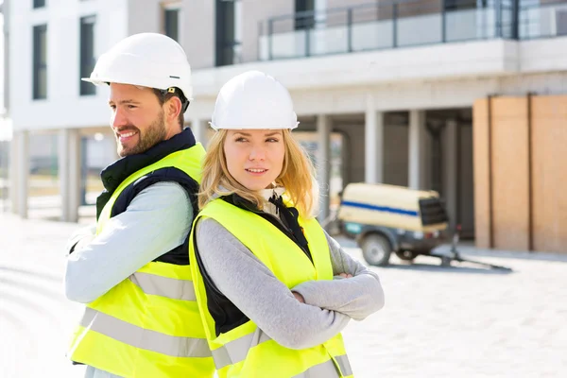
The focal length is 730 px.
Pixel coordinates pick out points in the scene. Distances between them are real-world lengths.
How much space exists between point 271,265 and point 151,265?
45 cm

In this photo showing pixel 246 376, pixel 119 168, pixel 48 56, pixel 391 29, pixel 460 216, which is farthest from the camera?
pixel 48 56

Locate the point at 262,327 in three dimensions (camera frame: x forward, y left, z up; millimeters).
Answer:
(2152, 63, -407)

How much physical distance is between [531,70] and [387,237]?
5.50 m

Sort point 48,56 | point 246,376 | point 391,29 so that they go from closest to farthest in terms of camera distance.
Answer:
point 246,376, point 391,29, point 48,56

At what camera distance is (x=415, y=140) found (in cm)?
1959

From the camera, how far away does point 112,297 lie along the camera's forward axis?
8.24 feet

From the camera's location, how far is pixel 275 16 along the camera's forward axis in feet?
68.5

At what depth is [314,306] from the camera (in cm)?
221

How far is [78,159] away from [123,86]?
2662 cm

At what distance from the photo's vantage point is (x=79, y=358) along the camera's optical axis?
252 cm

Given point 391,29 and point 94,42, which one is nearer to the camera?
point 391,29

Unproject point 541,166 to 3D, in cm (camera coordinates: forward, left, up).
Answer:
(1672, -590, 51)

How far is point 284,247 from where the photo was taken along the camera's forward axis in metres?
2.30

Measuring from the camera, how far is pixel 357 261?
105 inches

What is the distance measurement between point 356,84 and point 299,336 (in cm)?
1713

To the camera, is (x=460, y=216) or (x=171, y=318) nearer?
(x=171, y=318)

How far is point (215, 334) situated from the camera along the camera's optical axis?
2340 mm

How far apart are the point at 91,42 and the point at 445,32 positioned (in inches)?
621

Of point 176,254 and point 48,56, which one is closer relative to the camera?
point 176,254

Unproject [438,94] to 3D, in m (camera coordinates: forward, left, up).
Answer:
(18.02, -3.83, 2.34)

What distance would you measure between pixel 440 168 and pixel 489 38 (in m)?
9.48

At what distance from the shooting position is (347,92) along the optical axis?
1967 cm
